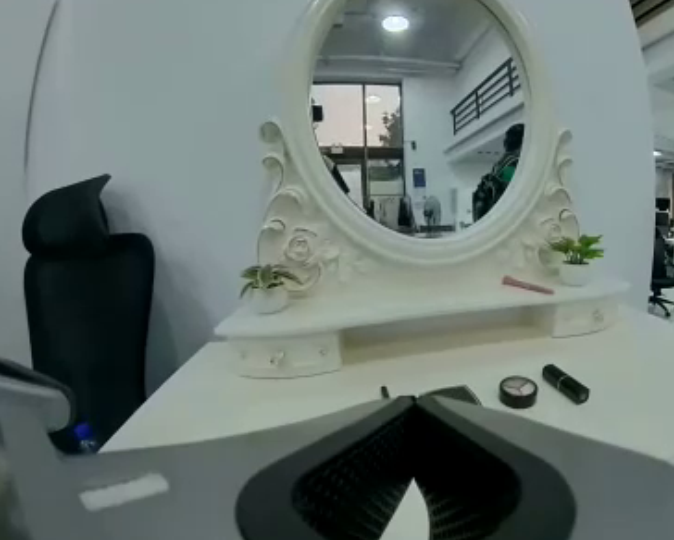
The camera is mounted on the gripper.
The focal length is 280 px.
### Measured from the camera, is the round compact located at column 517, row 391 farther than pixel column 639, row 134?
no

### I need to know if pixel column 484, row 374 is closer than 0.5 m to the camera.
yes

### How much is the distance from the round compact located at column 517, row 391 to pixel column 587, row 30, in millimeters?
Just about 850 mm.

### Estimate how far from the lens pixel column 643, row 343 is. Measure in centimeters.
Roughly 28.9 cm.

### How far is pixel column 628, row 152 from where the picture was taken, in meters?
0.416 m or so.

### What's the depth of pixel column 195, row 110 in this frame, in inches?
22.2 in.

